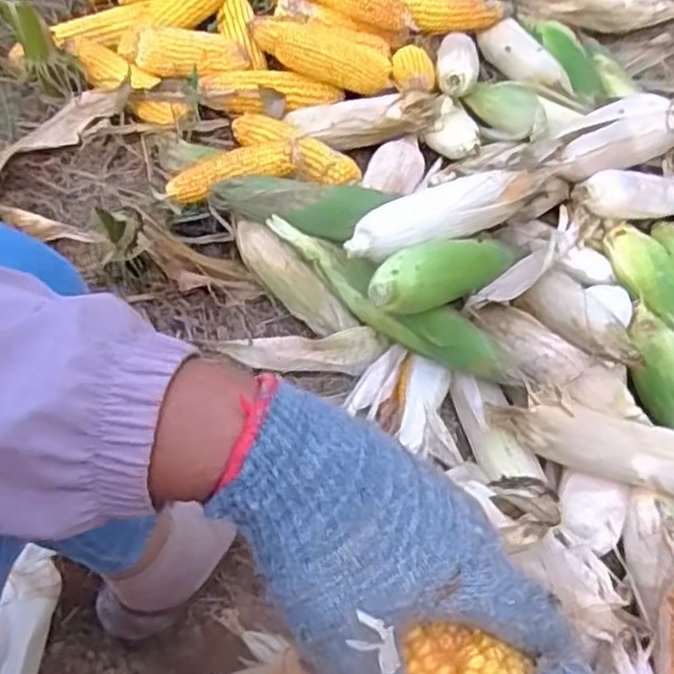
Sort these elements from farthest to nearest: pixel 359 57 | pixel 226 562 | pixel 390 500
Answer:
pixel 359 57 → pixel 226 562 → pixel 390 500

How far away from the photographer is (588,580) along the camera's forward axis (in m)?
0.72

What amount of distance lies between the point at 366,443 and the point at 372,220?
59.0 cm

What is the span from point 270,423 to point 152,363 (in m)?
0.05

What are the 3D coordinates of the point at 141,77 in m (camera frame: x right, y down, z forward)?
(-0.266, -0.352, 1.039)

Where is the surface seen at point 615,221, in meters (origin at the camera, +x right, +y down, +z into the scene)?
(0.380, -0.156, 1.017)

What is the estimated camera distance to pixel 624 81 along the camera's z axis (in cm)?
122.2

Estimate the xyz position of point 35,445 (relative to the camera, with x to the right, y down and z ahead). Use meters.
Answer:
(-0.100, 0.036, 0.246)

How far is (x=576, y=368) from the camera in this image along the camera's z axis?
798 millimetres

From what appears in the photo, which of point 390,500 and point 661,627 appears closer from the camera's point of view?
point 390,500

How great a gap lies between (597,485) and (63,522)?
655 mm

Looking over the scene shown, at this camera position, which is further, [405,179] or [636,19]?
[636,19]

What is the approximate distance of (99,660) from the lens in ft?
2.31

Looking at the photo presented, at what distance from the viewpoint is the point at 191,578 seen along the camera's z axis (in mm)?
670

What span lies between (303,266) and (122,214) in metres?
0.22

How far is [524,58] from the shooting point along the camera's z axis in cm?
121.7

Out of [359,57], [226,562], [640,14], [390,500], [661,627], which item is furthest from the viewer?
[640,14]

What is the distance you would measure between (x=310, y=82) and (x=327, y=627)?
0.96 meters

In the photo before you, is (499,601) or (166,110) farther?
(166,110)

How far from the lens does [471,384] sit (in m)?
0.83

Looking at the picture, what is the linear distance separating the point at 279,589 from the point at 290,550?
0.053 ft

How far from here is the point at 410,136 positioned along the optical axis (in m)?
1.05

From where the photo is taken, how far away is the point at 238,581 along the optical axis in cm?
75.1
